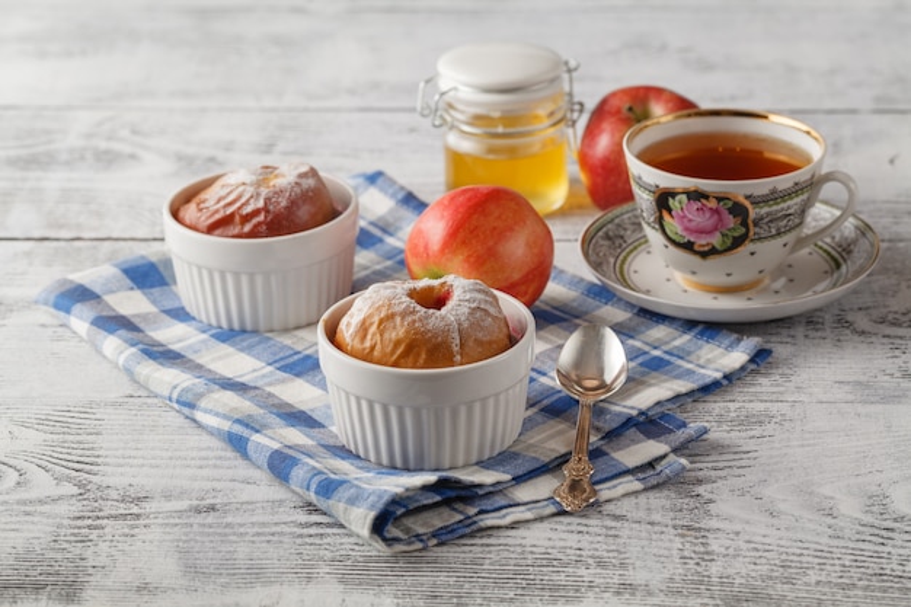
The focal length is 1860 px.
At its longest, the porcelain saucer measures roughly 13.7 cm.
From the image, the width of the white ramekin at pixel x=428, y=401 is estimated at 8.0 cm.
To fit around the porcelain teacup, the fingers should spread 8.7 cm.
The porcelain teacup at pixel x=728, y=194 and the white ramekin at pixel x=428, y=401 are 19.8 cm apart.
